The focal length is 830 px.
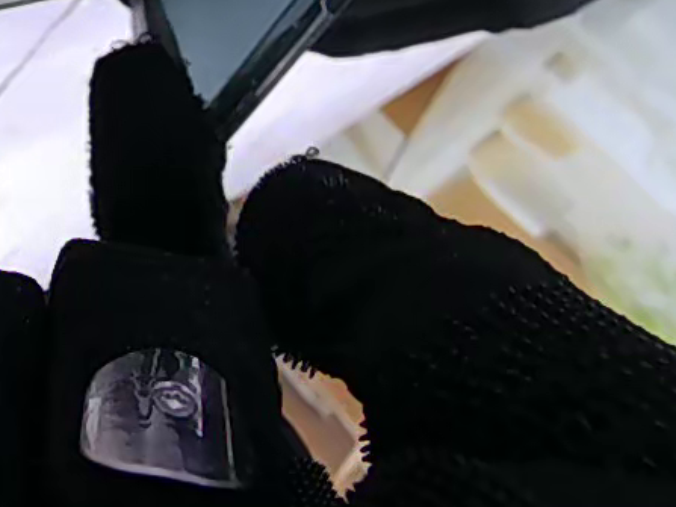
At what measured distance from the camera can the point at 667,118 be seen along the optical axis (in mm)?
739

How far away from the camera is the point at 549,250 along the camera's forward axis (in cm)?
65.4

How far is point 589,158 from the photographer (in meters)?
0.696

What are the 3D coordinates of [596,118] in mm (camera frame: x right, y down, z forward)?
(189, -106, 714)

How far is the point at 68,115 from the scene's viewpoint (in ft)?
0.771

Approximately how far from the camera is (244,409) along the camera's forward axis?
71 mm

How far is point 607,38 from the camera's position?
0.751 m

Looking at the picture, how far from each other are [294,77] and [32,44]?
0.179 metres

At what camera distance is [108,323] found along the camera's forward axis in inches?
2.77

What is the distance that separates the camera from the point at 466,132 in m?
0.663

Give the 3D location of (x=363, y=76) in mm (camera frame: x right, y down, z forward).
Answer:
(11, -90, 436)

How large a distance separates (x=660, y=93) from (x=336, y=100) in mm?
399

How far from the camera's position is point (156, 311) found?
7.2 cm

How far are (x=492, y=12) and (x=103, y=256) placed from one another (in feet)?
0.360

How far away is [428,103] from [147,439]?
1.996 feet

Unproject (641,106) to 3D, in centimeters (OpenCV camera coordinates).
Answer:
(22.6, -11.8, 73.4)
